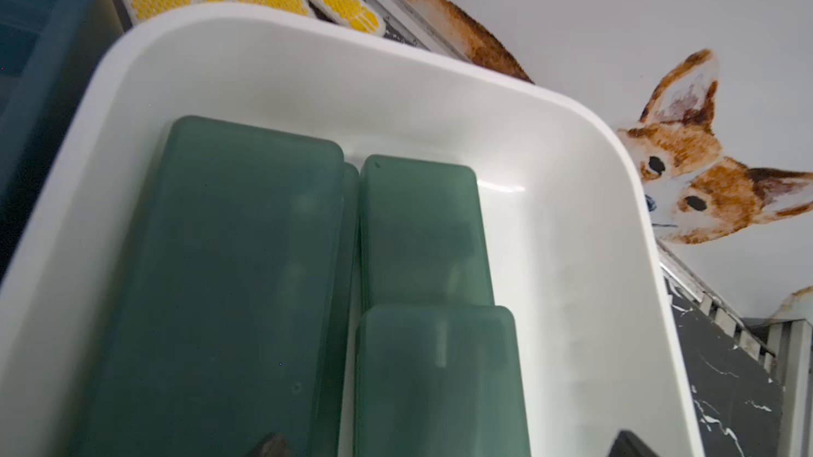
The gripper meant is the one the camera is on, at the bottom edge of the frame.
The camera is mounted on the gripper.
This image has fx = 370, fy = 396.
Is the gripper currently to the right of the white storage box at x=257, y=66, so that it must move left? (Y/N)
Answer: Y
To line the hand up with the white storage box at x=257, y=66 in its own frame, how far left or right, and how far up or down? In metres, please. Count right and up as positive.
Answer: (-0.083, 0.080)
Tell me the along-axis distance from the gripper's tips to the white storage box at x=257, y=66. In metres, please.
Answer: 0.111
